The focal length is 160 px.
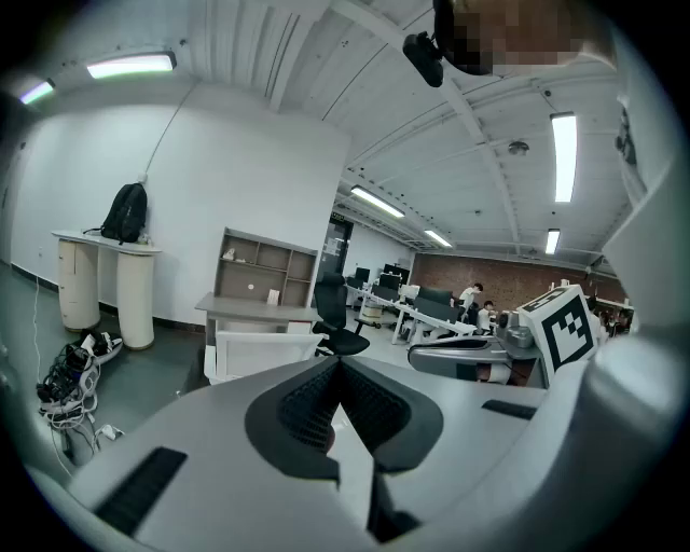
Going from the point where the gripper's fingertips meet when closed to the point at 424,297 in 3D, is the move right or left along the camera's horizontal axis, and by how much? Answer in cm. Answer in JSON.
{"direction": "right", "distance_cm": 142.0}

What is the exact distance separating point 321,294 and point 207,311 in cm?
118.4

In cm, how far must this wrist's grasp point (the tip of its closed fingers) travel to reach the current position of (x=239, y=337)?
57.5

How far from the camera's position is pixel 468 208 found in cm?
262.9

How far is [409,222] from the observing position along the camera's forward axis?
432.3 cm

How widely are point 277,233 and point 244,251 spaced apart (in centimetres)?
36.0

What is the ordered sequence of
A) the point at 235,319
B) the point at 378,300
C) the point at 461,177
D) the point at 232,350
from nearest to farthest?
the point at 232,350, the point at 235,319, the point at 461,177, the point at 378,300

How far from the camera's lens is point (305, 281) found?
5.327ft

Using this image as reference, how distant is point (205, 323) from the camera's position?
4.088 ft

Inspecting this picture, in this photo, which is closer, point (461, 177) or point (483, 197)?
point (461, 177)

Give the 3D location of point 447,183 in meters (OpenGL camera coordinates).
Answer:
(1.745, 1.513, -2.169)

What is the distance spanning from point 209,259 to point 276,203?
81.1 cm

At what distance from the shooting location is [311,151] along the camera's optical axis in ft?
4.917

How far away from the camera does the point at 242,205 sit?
50.42 inches

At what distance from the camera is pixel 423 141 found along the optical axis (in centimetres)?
152.1

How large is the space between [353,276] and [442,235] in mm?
2881

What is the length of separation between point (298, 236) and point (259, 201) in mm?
511

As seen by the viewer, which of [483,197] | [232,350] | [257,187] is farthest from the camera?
[483,197]

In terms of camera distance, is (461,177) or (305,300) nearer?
(305,300)

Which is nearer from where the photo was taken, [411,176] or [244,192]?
[244,192]

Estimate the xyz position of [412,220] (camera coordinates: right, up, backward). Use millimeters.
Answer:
(1723, 1350, -3643)

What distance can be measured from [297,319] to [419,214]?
3858mm

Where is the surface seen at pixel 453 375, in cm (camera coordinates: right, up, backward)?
(10.7, -9.6, -12.3)

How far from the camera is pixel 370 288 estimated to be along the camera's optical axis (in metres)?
4.051

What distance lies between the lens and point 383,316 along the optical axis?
4.849 m

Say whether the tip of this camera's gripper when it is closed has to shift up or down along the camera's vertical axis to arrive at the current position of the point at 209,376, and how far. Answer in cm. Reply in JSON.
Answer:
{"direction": "down", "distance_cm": 38.8}

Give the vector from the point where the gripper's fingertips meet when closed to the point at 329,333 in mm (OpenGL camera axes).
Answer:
(-135, -564, -1563)
